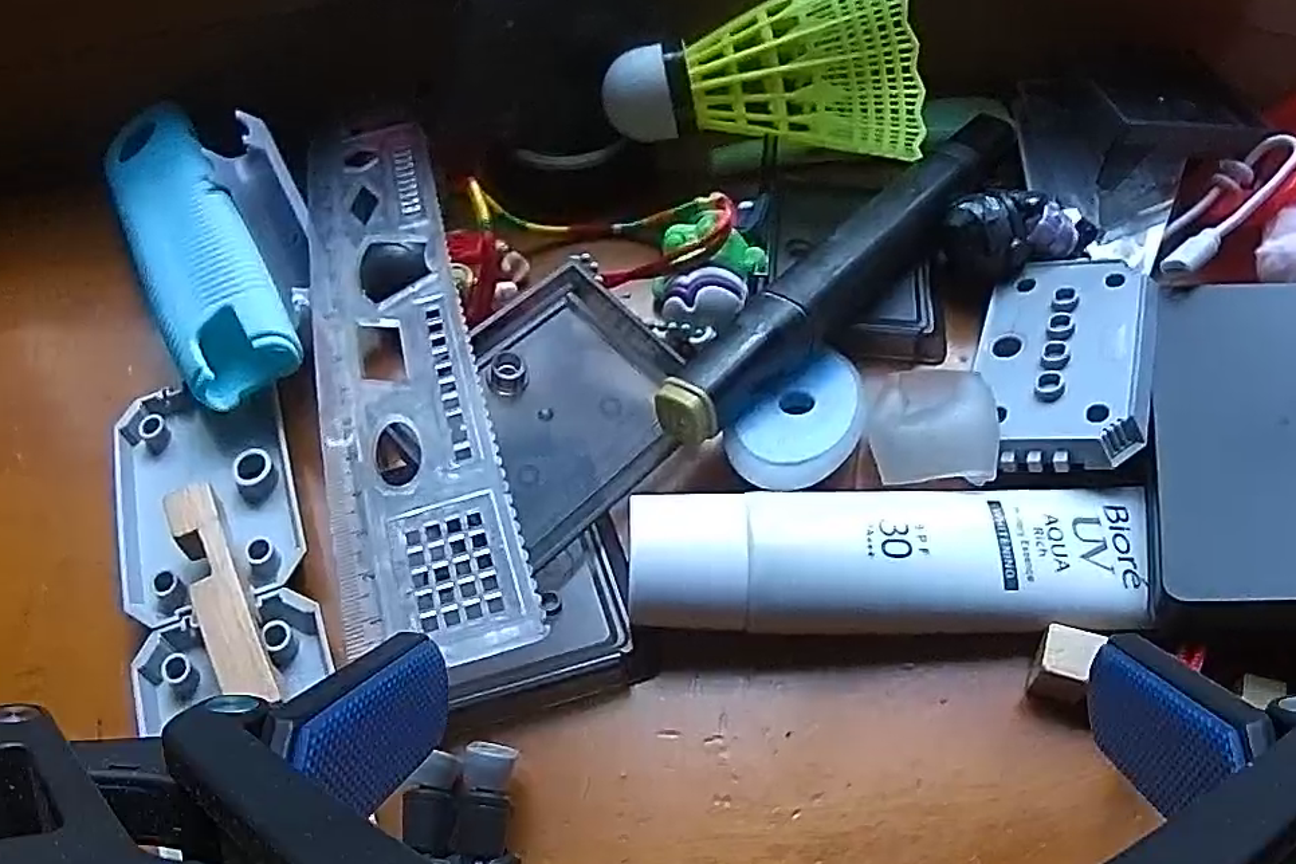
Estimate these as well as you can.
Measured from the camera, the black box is 0.20 m away.
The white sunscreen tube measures 0.03 m across.
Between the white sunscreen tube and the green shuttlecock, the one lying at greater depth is the green shuttlecock.
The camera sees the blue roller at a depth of 0.22 m.
